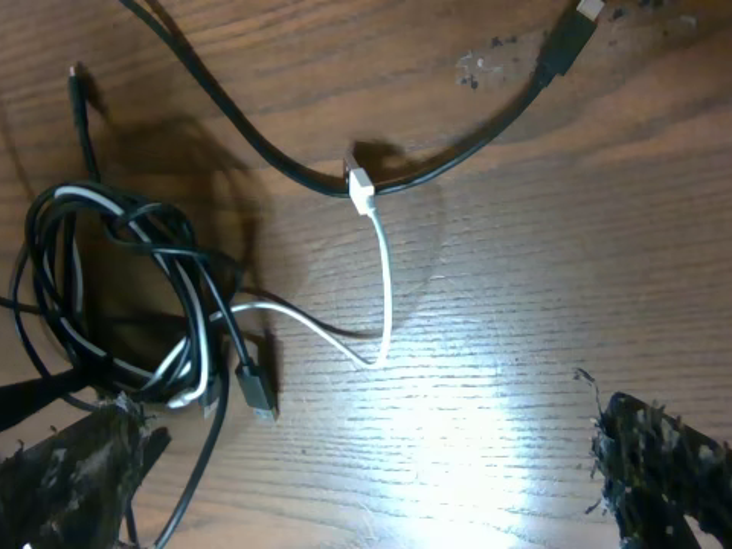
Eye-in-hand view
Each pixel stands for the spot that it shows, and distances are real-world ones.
What's the straight distance from pixel (x=285, y=119) over to pixel (x=23, y=83)? Tell me briefly. -> ~0.159 meters
Estimate the distance between the camera and pixel (x=313, y=400). Tell me briefly. -> About 0.258 meters.
Next: pixel (x=113, y=522) or pixel (x=311, y=288), which is closer to the camera? Answer in a sentence. -> It looks like pixel (x=113, y=522) is nearer.
